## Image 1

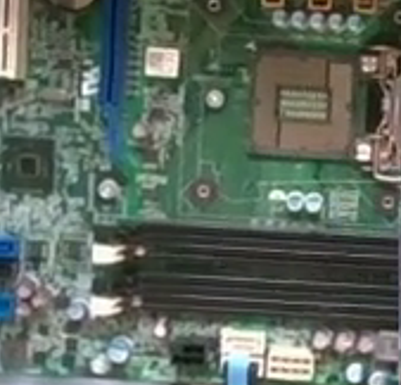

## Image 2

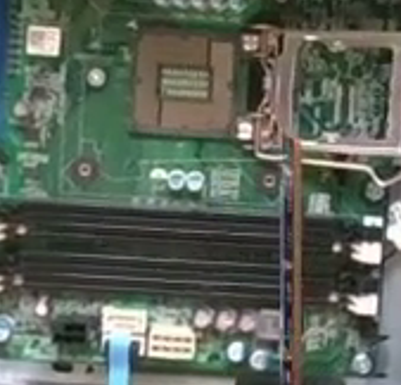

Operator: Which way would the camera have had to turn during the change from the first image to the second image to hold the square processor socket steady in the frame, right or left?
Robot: left
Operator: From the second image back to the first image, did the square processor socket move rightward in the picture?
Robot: yes
